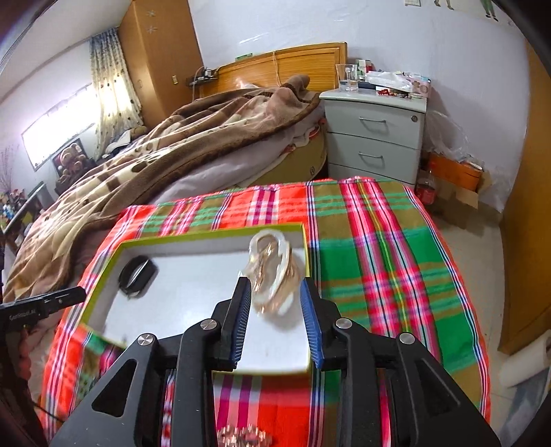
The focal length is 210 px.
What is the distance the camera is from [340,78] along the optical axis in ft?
2.128

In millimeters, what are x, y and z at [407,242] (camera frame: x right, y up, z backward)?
(158, -14, -215)

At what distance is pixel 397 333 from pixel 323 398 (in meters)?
0.084

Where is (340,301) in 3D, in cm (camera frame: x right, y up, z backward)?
(6.3, -6.8, -18.8)

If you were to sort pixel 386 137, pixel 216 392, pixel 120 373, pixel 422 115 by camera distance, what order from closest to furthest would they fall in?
pixel 120 373 < pixel 216 392 < pixel 422 115 < pixel 386 137

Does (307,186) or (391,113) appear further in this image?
(391,113)

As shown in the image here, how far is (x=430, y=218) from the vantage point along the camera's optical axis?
236mm

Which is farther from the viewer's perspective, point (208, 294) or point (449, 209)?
point (449, 209)

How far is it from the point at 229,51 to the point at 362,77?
124.7cm

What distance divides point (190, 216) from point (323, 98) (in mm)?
665

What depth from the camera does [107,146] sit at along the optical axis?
5.487ft

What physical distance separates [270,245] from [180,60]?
216.3 centimetres

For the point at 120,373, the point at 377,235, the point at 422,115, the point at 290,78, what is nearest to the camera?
the point at 120,373

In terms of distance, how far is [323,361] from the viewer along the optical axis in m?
0.063

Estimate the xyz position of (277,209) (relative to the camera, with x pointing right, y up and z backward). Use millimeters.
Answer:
(5, 30, -299)

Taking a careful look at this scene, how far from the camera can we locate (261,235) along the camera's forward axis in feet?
0.734

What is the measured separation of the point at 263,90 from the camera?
0.936 meters

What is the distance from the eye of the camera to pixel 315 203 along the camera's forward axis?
0.977 ft

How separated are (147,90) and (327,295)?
2.304 metres

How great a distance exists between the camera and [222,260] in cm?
25.0

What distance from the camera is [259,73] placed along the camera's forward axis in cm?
117.0

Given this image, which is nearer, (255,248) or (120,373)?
(120,373)

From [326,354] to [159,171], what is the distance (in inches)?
23.76
